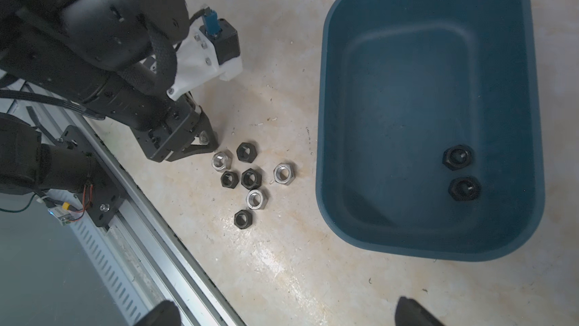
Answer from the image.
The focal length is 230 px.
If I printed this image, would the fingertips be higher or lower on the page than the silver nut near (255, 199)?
Lower
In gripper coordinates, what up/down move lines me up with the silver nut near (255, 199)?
Down by 7.4 centimeters
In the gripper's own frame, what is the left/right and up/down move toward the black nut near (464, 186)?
Right by 16.8 centimeters, down by 2.1 centimeters
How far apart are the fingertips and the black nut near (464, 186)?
~21.5 centimeters
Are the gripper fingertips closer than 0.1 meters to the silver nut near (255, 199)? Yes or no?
No
